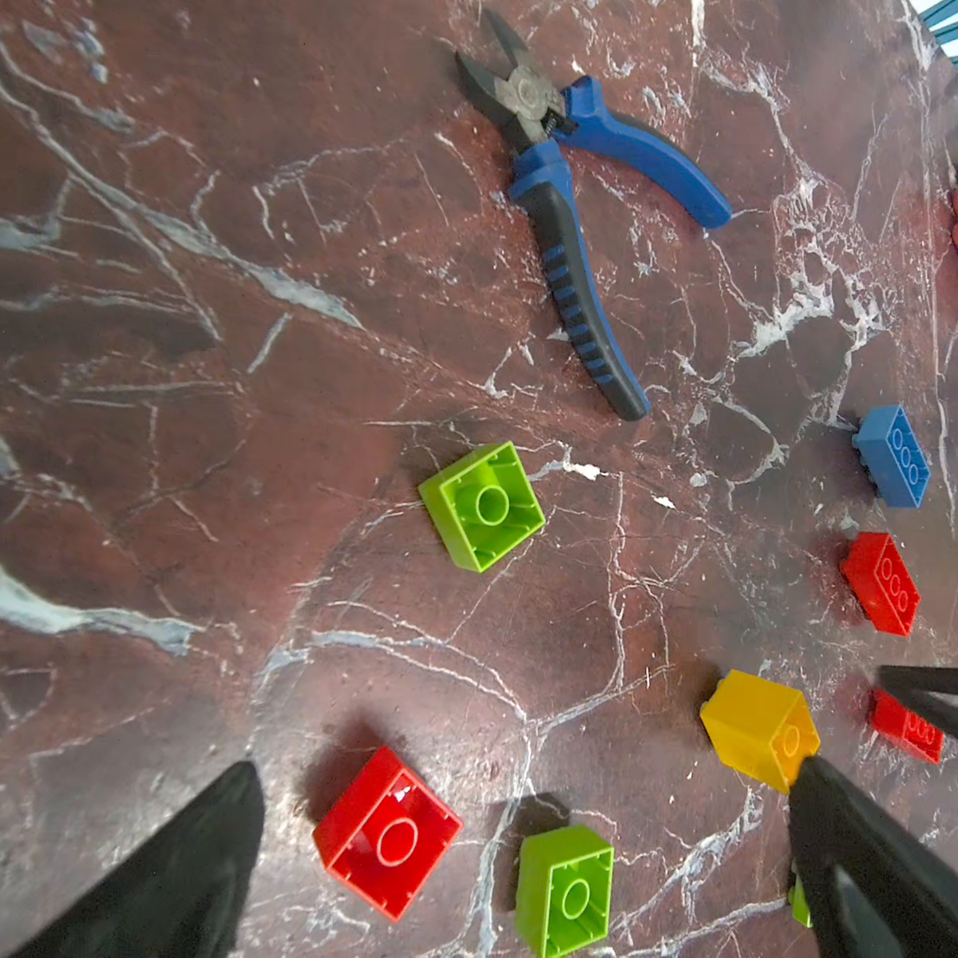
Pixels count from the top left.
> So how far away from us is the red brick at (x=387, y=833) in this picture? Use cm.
17.0
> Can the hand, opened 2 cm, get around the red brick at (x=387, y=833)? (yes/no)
no
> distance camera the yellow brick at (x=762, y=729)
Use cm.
24.8
